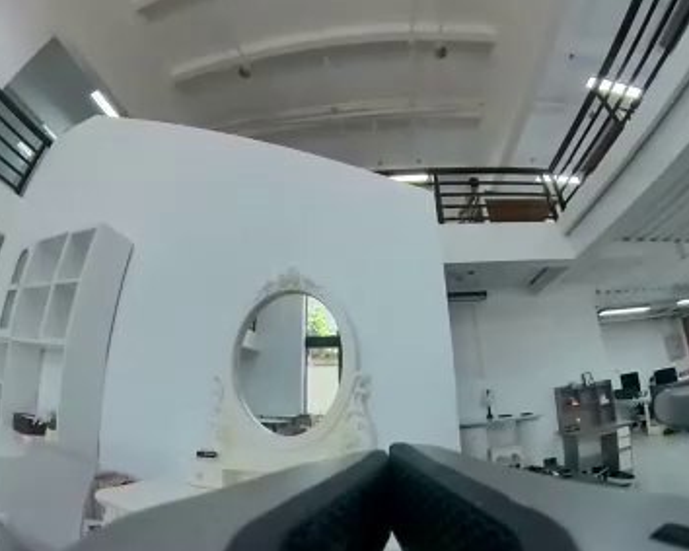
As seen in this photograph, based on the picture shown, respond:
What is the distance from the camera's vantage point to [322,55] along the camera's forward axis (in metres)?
4.194

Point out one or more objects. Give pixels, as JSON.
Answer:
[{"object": "mirror", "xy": [289, 361]}]

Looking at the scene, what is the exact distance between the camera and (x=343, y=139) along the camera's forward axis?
5.599 metres

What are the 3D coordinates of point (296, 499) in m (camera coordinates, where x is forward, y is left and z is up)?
(0.067, 0.015, -0.060)

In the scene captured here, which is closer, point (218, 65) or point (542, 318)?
point (542, 318)

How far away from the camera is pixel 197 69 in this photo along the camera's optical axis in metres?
4.293

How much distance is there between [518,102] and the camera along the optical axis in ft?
12.222

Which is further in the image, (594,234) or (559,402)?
(559,402)

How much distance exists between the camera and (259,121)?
5.269 metres

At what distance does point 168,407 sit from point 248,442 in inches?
16.86

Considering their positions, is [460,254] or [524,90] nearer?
[460,254]

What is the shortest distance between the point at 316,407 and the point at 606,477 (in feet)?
12.593

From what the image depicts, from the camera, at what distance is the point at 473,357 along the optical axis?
3.283 meters

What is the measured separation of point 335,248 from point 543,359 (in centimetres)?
339.5

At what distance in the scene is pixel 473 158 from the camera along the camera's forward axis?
17.935 feet

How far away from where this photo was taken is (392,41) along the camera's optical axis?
389.5 cm

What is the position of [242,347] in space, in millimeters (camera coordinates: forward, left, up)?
(1213, 438, -299)

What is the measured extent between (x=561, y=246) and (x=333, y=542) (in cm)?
349.5
